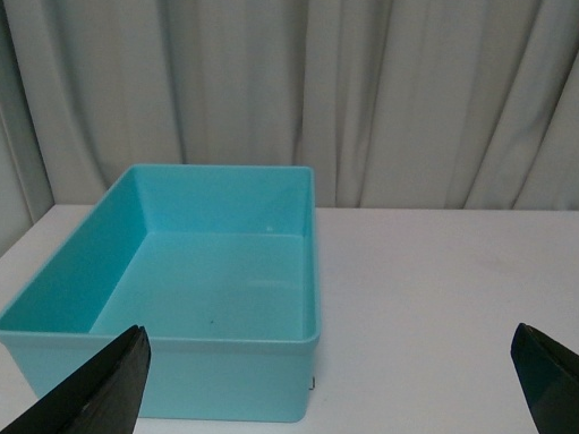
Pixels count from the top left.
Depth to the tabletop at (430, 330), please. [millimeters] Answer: approx. 472 mm
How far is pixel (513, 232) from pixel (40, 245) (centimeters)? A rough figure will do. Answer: approx. 67 cm
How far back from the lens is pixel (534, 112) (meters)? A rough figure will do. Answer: approx. 0.61 m
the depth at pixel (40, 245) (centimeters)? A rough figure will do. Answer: approx. 61 cm
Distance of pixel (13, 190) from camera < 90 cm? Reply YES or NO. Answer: YES
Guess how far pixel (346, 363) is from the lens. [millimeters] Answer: approx. 429 mm
